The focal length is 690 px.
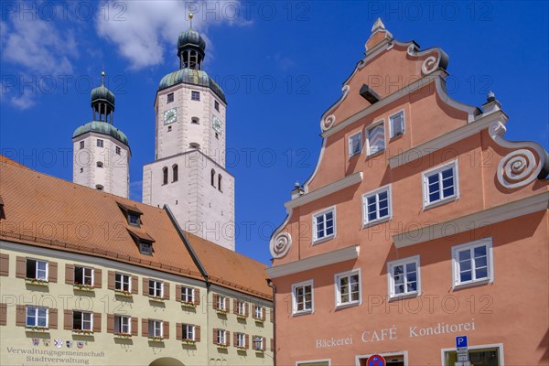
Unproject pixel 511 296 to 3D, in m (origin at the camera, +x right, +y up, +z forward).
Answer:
(6.30, -3.03, 18.30)

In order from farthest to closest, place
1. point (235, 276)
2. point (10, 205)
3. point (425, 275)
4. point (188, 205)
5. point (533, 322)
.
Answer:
point (188, 205), point (235, 276), point (10, 205), point (425, 275), point (533, 322)

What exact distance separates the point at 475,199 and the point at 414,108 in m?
4.40

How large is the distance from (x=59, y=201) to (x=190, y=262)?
9.00m

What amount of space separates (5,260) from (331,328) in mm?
15698

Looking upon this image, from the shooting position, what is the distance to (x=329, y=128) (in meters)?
26.4

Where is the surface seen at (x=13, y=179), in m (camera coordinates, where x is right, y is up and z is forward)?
(-13.72, 0.17, 36.06)

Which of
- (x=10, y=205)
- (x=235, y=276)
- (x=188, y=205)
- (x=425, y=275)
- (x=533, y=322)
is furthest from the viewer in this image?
(x=188, y=205)

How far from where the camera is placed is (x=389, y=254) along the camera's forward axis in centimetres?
2239

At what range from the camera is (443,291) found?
795 inches

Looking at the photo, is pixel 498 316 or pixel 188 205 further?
pixel 188 205

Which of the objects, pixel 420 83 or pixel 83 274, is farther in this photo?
pixel 83 274

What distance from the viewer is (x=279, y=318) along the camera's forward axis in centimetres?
2638

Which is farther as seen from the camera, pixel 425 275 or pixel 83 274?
pixel 83 274

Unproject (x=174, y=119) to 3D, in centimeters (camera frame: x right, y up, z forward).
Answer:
(-1078, 684, 7388)

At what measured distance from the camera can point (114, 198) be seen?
42.4 meters

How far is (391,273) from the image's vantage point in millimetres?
22250

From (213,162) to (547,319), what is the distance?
5798 centimetres

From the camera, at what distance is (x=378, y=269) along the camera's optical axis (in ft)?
74.2

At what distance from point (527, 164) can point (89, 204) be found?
27287 millimetres

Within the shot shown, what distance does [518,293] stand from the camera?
18172 millimetres

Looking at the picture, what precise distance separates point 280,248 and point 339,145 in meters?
4.78

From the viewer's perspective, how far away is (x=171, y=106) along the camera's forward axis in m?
74.8
